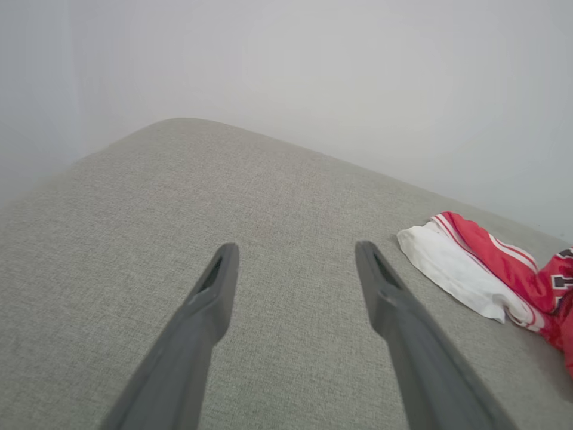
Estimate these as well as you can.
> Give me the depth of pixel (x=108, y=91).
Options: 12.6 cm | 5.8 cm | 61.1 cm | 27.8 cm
61.1 cm
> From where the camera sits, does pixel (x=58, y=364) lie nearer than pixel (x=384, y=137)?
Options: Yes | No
Yes
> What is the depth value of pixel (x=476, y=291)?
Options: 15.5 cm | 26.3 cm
26.3 cm
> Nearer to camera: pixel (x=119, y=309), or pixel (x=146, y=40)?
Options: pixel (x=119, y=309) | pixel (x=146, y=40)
pixel (x=119, y=309)
